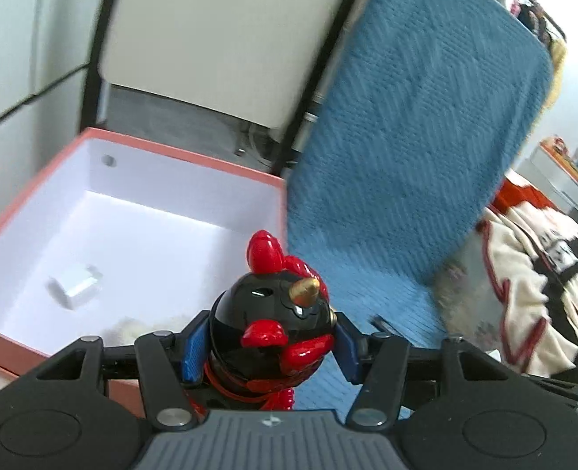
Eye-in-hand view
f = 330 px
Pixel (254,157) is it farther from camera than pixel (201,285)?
yes
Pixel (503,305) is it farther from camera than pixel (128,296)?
yes
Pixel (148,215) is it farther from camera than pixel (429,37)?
yes
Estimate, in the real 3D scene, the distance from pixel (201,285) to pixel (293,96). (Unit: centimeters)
29.3 cm
